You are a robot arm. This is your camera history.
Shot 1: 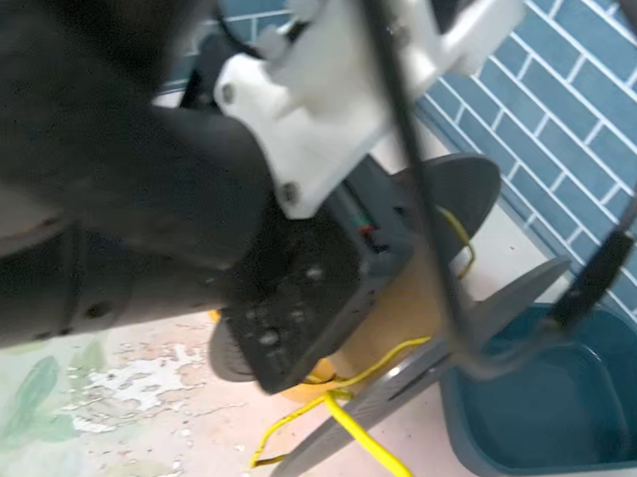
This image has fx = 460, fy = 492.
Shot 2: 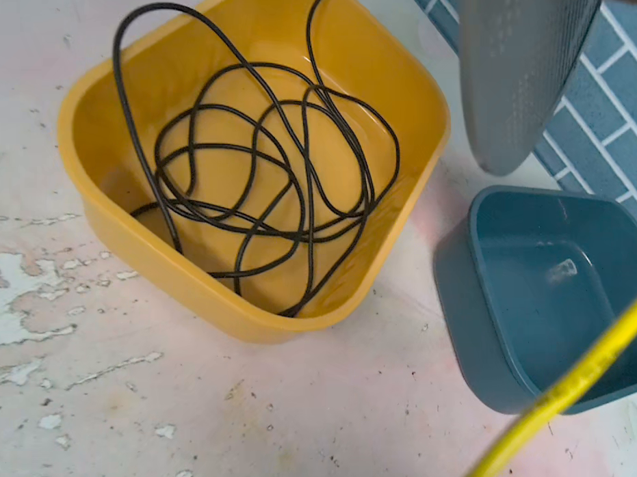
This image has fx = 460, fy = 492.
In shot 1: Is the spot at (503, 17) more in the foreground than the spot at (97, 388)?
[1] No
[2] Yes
[2] Yes
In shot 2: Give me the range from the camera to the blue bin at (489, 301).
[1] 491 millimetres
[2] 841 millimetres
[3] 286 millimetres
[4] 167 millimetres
[3] 286 millimetres
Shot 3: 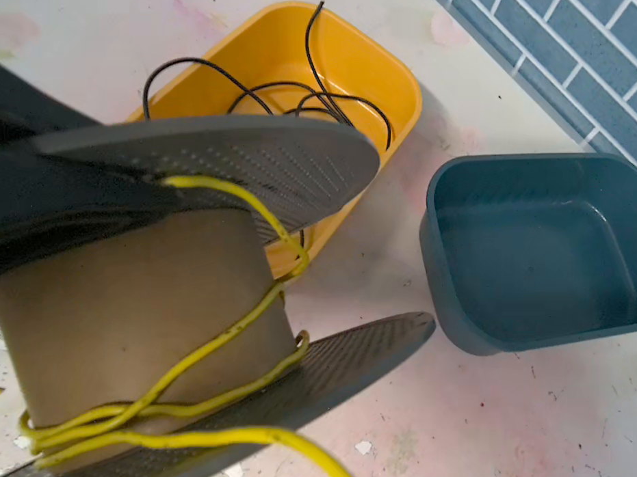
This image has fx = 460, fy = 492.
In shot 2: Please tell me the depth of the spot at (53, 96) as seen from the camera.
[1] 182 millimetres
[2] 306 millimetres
[2] 306 millimetres
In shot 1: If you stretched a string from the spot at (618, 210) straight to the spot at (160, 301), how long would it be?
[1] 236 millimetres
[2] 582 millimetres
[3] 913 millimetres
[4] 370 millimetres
[2] 582 millimetres
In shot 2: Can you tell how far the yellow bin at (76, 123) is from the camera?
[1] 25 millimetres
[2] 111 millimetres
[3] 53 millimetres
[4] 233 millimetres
[4] 233 millimetres
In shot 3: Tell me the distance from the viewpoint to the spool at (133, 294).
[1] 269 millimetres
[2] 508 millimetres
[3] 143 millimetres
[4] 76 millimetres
[3] 143 millimetres
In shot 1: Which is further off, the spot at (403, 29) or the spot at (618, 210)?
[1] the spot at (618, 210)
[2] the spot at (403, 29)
[1] the spot at (618, 210)
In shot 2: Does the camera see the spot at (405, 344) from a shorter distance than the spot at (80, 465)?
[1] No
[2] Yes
[1] No
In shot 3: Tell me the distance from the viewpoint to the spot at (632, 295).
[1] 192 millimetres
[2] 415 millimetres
[2] 415 millimetres
